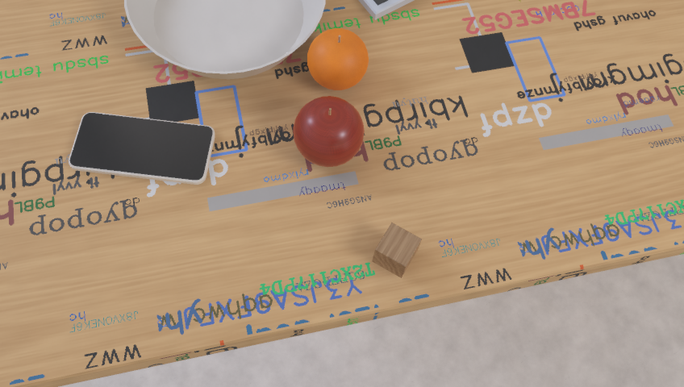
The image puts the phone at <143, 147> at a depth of 78.8 centimetres.
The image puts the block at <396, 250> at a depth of 72.0 centimetres.
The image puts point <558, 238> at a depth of 77.5 centimetres.
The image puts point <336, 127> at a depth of 74.1 centimetres.
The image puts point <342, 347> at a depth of 158.2 centimetres.
